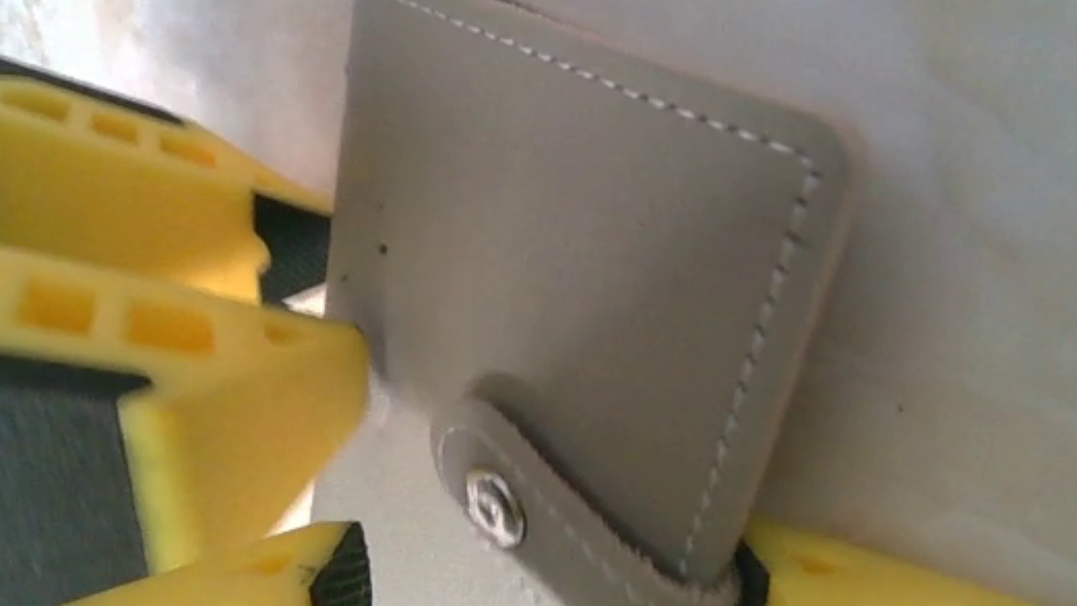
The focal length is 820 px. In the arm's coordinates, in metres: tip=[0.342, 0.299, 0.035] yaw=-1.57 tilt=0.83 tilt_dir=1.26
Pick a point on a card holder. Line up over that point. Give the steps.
Card holder: pixel (579, 247)
Spot straight below the gripper: (543, 562)
Error right in the image ≈ 0.001 m
Error up in the image ≈ 0.036 m
Image right, in the arm's axes = (cos(yaw), sin(yaw)) = (cos(-1.57), sin(-1.57)) = (0.001, -1.000)
Image up, in the arm's axes = (-sin(yaw), cos(yaw)) = (1.000, 0.001)
Move = error right · image right + error up · image up = 0.001 · (0.001, -1.000) + 0.036 · (1.000, 0.001) = (0.036, -0.001) m
New position = tip + move = (0.342, 0.299) + (0.036, -0.001) = (0.378, 0.298) m
Distance to move = √(0.036² + (-0.001)²) = 0.036 m
Lined up before the move (within 0.02 m)? 0.036 ≥ 0.02, so no
